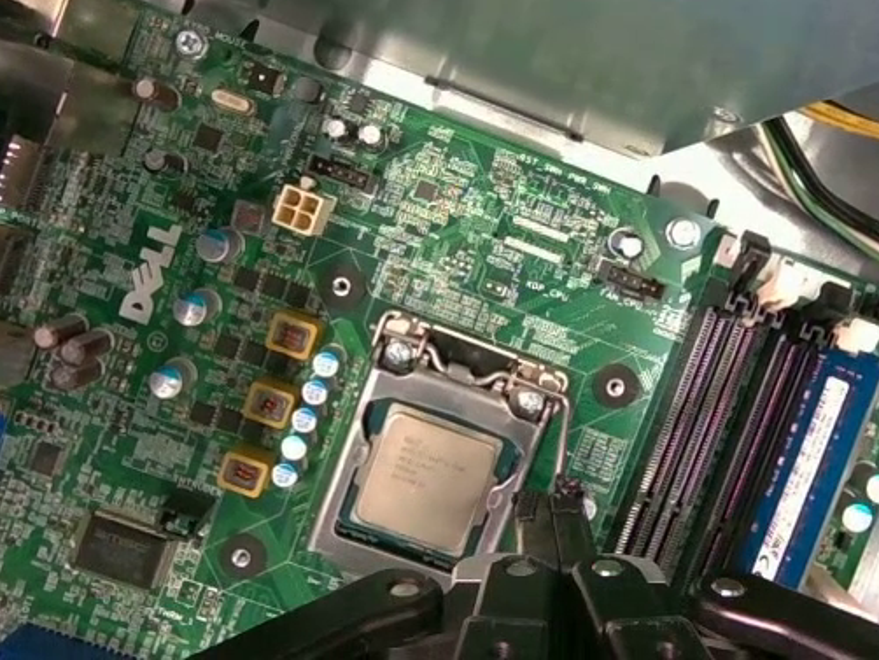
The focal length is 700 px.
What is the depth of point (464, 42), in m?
0.13
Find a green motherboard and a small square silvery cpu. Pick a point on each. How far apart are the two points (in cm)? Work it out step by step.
Green motherboard: pixel (475, 240), depth ≈ 17.8 cm
Small square silvery cpu: pixel (419, 478), depth ≈ 17.4 cm
Gap across the image ≈ 6.1 cm
Depth gap = 17.8 − 17.4 = 0.4 cm
Straight-line distance = √(gap across the image² + depth gap²) = √(6.1² + 0.4²) = 6.1 cm
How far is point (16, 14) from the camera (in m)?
0.14
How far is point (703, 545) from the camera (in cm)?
17.8
